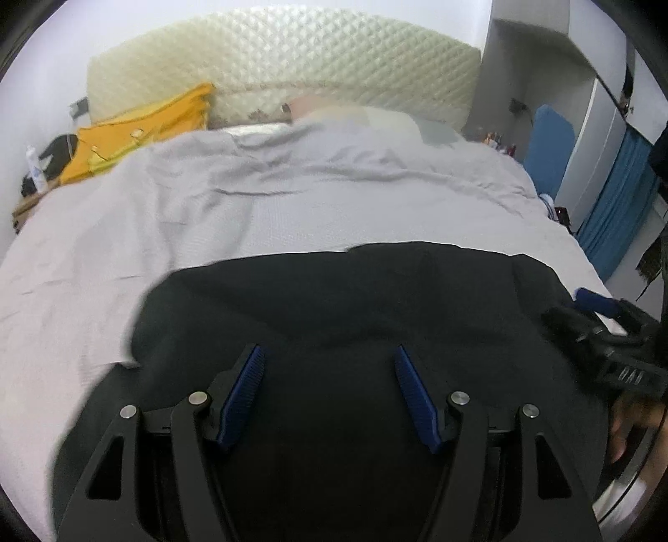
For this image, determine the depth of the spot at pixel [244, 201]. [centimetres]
42.5 centimetres.
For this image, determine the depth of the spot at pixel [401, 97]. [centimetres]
85.7 centimetres.
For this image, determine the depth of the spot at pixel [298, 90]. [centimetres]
78.8 centimetres.
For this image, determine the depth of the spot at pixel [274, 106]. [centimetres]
81.7 centimetres.
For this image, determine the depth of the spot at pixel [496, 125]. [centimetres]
101.2 centimetres.
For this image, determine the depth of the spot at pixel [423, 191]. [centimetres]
51.6 centimetres.
